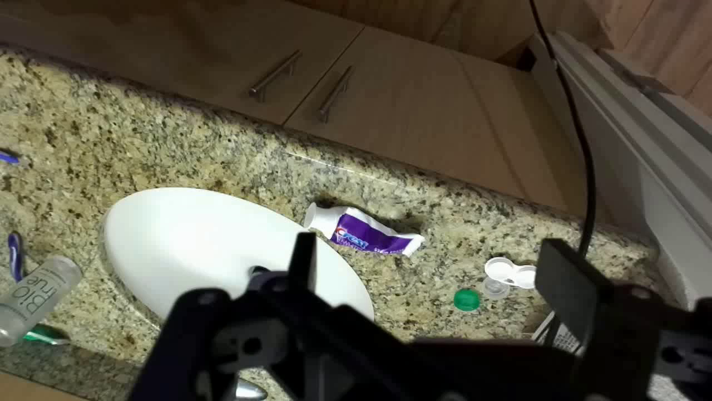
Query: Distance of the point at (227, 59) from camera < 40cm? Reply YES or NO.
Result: NO
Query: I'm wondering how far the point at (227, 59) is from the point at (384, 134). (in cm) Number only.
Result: 28.7
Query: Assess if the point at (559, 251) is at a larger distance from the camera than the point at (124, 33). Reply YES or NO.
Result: NO
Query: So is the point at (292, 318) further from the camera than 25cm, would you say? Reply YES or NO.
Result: NO
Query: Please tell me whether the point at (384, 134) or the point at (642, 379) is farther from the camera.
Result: point at (384, 134)
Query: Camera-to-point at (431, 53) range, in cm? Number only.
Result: 98.6
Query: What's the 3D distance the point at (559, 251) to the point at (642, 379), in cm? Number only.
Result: 7.3
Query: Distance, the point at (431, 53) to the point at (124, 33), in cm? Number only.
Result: 65.4
